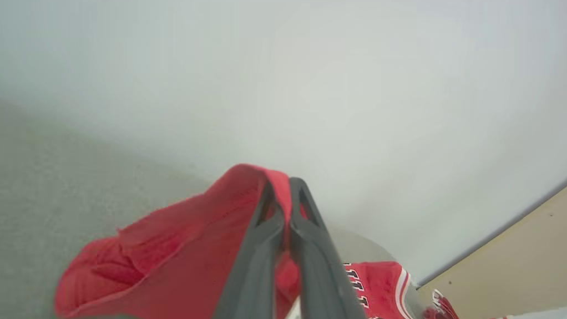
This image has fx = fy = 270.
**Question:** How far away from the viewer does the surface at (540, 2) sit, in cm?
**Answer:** 59.4 cm

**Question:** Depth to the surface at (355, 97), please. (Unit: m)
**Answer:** 0.586 m

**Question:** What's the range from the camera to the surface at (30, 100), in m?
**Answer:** 0.396 m

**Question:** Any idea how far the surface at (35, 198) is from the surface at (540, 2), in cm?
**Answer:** 94.4 cm

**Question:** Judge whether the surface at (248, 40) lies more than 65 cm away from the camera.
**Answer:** no

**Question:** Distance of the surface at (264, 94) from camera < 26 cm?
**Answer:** no

